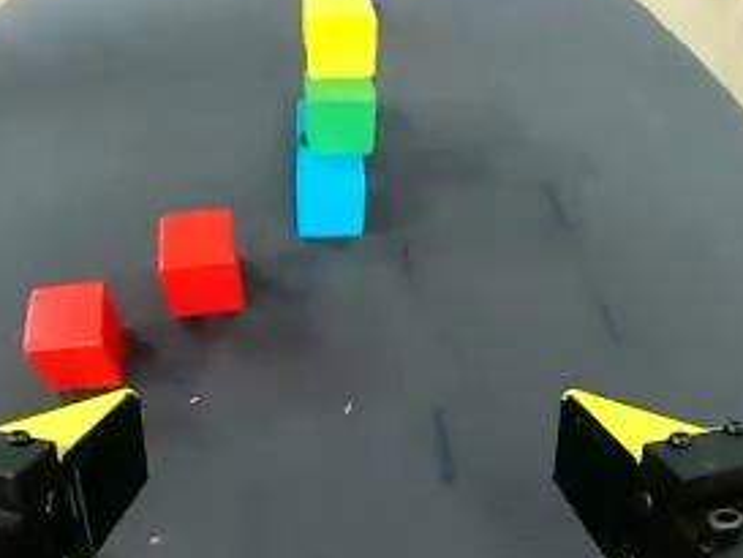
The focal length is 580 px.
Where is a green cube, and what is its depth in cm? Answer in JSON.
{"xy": [338, 107], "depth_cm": 24.6}
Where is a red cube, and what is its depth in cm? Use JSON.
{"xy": [200, 257], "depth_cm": 21.1}
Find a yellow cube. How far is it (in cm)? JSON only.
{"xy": [338, 14], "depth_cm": 24.2}
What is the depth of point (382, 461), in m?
0.182
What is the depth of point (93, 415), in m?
0.088
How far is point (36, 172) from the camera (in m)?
0.291
